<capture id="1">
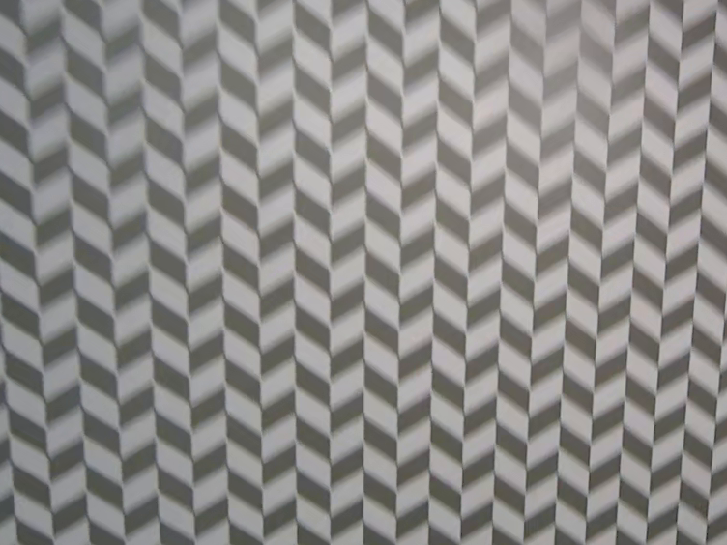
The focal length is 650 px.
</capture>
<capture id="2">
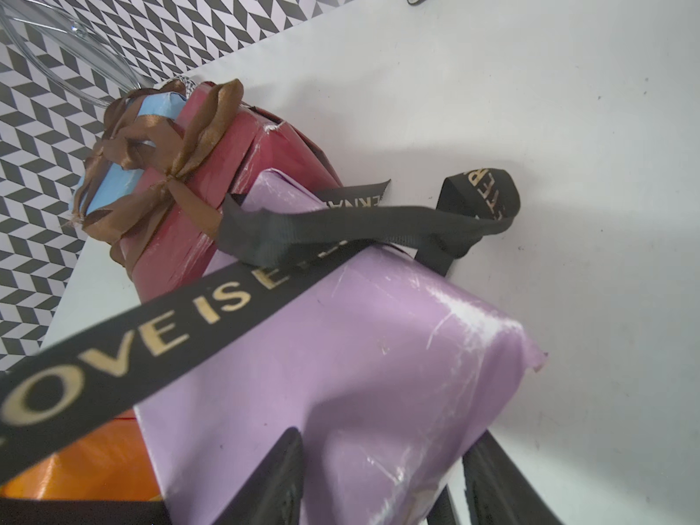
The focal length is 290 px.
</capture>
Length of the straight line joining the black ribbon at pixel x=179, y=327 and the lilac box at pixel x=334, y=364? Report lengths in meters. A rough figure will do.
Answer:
0.04 m
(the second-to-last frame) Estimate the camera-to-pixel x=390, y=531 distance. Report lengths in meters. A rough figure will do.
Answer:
About 0.54 m.
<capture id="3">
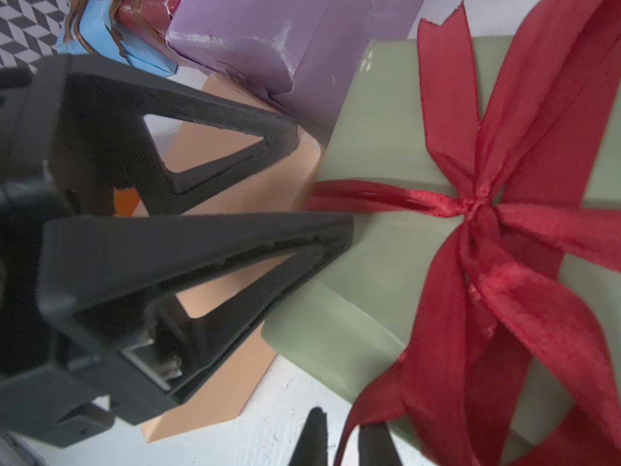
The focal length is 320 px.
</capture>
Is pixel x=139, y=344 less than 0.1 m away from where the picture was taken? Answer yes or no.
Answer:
yes
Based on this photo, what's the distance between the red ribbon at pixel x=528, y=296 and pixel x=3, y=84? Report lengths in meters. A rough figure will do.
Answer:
About 0.17 m.
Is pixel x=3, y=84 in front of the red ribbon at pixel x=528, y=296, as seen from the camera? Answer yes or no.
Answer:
no
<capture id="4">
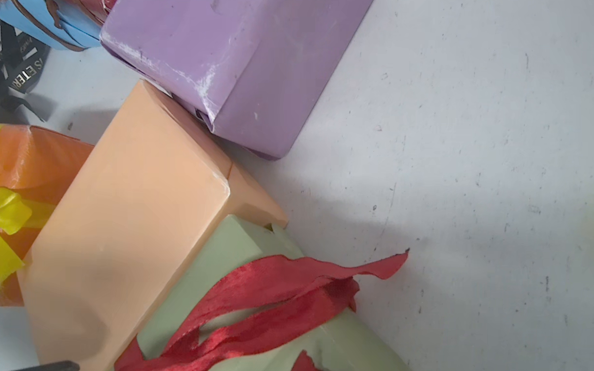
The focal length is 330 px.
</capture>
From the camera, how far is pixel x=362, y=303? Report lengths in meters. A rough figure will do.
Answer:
It's 0.18 m away.
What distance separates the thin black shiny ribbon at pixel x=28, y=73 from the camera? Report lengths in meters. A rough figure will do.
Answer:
Estimated at 0.44 m.
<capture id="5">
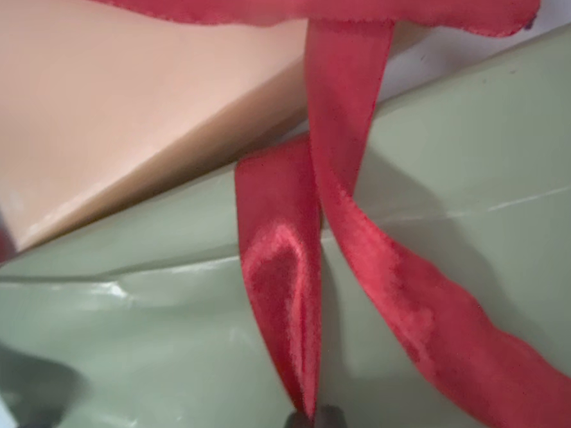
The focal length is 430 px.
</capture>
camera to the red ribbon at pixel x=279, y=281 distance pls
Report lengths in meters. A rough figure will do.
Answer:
It's about 0.10 m away.
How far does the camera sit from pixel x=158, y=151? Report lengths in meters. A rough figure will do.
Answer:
About 0.10 m from the camera.
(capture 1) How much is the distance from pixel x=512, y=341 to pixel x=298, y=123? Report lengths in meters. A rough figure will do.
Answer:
0.22 m
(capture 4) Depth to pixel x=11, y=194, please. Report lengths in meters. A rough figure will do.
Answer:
Somewhere near 0.22 m.
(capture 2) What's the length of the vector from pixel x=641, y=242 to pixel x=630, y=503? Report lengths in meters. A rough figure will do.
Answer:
About 0.10 m.
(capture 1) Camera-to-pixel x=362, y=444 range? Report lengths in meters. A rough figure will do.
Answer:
The depth is 0.54 m.
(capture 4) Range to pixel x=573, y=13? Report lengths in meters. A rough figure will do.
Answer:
Close to 0.18 m.
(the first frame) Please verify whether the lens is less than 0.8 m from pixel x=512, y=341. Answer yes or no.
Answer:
yes
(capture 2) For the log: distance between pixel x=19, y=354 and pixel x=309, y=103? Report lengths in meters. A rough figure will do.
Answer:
Around 0.62 m.
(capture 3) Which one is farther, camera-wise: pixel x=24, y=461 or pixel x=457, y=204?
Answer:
Pixel x=24, y=461 is the farther one.
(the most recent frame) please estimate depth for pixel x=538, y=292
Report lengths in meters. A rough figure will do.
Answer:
The depth is 0.10 m.
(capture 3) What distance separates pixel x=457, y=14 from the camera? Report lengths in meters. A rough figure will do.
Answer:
It's 0.12 m away.
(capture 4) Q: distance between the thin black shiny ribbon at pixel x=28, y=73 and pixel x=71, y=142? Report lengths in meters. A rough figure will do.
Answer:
About 0.27 m.
